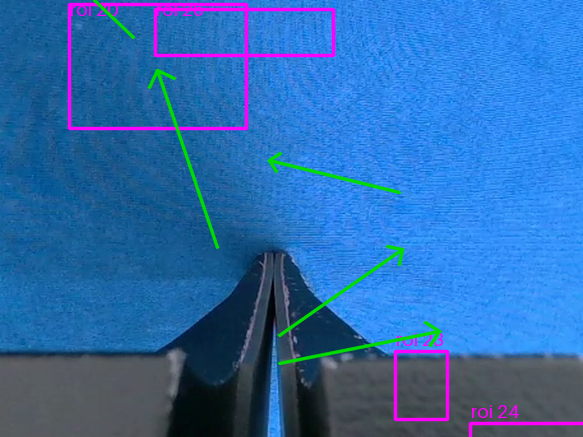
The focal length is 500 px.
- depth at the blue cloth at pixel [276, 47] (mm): 127
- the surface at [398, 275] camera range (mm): 159
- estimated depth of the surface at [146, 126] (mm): 123
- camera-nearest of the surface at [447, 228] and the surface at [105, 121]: surface at [105, 121]
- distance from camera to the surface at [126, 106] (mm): 121
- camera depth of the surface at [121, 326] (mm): 135
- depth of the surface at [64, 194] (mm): 123
